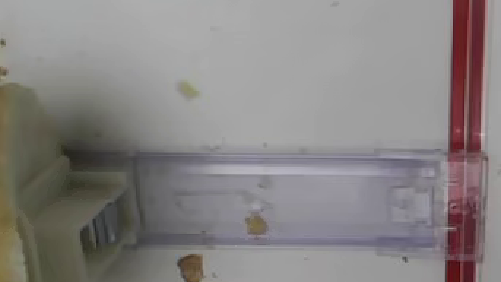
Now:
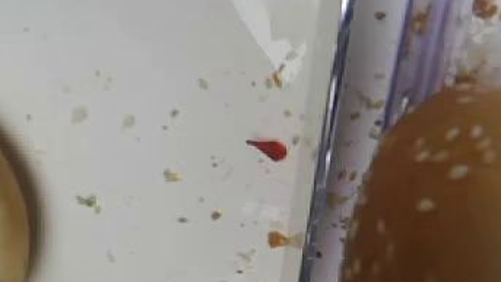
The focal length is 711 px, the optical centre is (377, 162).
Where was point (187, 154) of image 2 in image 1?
out of view
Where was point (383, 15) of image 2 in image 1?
out of view
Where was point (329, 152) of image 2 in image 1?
out of view
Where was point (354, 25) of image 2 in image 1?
out of view
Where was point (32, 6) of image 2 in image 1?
out of view
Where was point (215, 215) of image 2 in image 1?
out of view
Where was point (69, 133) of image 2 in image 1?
out of view
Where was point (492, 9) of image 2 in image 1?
out of view
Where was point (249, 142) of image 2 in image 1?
out of view
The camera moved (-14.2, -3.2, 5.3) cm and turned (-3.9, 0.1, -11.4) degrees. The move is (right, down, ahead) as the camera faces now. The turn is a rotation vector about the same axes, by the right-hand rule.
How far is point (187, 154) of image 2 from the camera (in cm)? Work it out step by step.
Match in image 1: out of view, so can't triangulate
Depth ≈ 19.8 cm
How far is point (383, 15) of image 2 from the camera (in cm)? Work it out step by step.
Match in image 1: out of view, so can't triangulate
Depth ≈ 17.8 cm
